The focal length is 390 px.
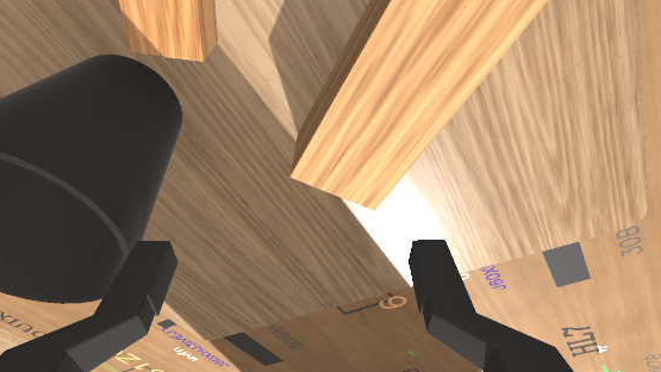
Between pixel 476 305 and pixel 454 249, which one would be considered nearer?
pixel 454 249

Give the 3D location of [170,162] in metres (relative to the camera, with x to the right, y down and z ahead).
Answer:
(-0.102, -0.015, 0.245)

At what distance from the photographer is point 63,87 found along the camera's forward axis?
0.16 m

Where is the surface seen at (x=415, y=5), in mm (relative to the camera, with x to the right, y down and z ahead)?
(31, -67, 141)

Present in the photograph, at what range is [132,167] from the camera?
6.15 inches

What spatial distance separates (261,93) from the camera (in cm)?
21.1

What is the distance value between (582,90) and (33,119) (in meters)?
0.25

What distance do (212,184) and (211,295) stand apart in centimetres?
13.1

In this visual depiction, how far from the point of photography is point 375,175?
19.5cm

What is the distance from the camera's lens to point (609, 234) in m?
0.28

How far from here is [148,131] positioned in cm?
17.5

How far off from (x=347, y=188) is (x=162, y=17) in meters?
0.12

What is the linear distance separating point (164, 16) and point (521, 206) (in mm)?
237

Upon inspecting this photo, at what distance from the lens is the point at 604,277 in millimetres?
308

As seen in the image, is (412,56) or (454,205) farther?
(454,205)

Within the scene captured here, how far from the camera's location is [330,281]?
0.32m
